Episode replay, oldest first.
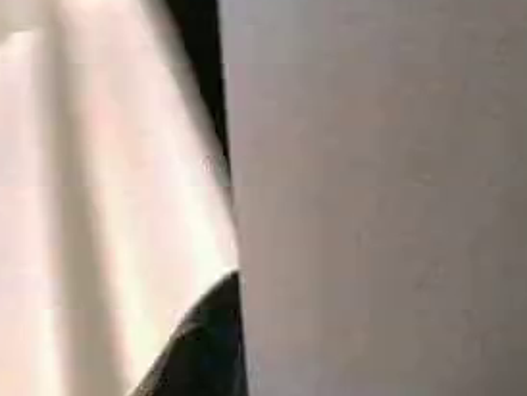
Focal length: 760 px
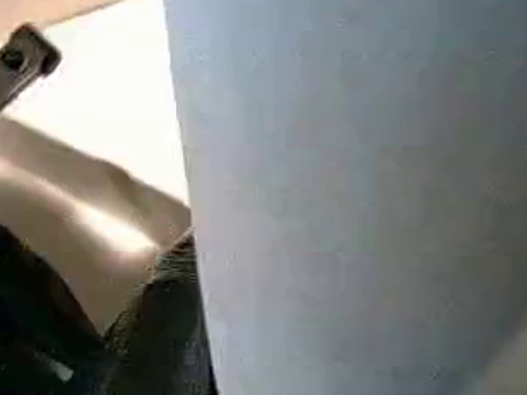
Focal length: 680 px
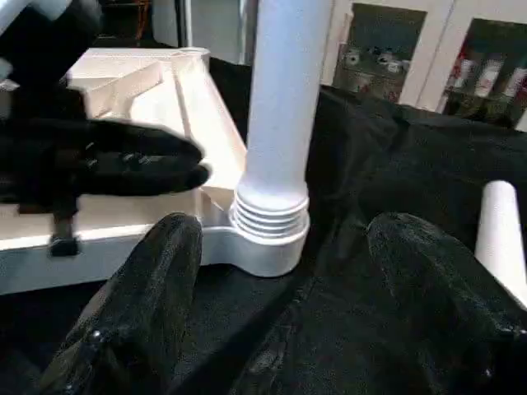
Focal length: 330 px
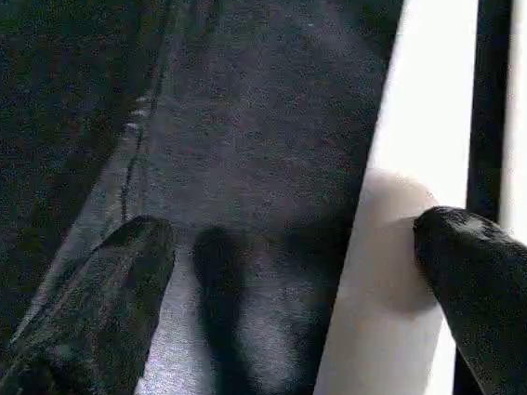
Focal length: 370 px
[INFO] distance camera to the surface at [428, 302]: 9.7 cm.
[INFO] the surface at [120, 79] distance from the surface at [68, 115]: 2.8 cm.
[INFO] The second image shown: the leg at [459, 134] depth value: 4.4 cm.
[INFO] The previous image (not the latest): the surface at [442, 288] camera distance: 6.8 cm.
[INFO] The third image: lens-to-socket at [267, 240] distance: 21.9 cm.
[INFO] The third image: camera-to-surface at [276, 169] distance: 20.3 cm.
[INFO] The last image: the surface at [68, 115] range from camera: 16.2 cm.
